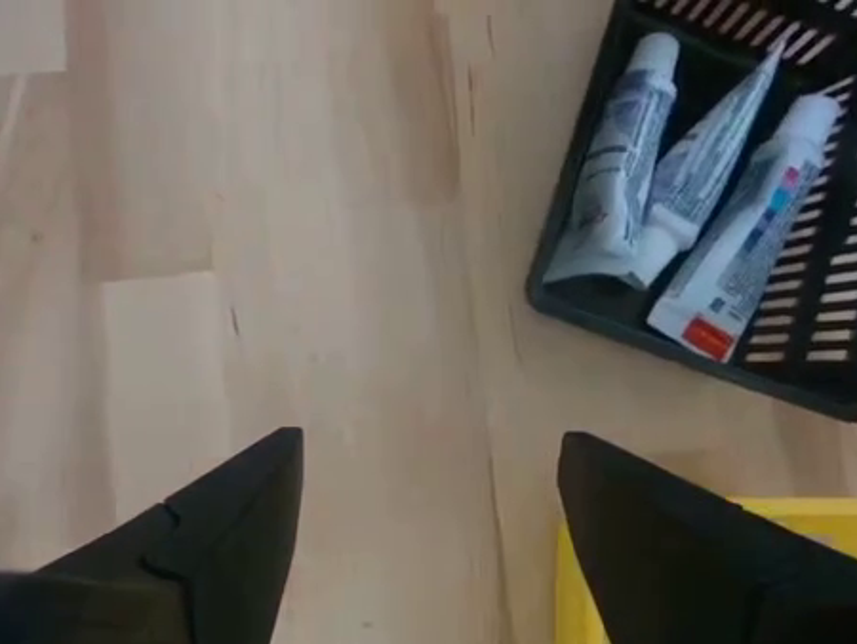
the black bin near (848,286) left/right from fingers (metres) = right by 0.140
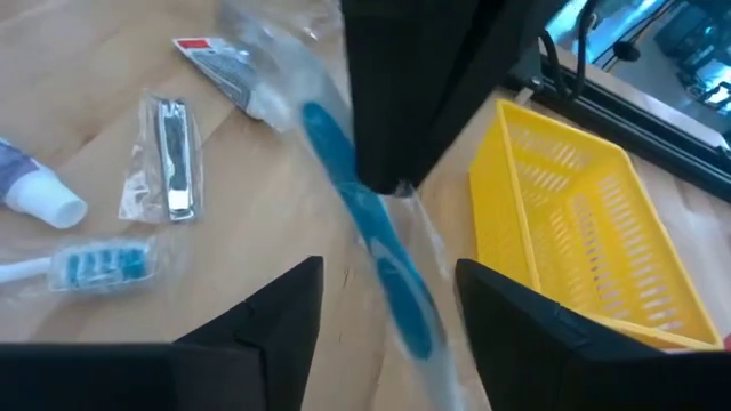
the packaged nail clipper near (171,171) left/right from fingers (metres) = left by 0.111
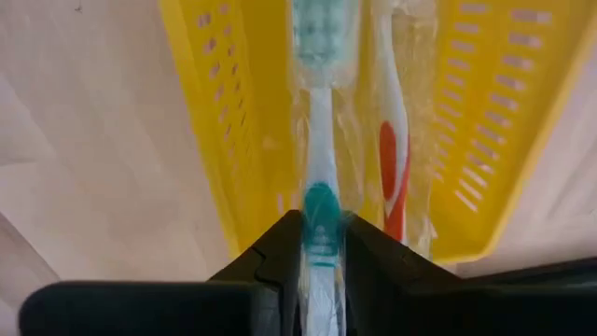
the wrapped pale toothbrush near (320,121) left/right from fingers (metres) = left by 0.003
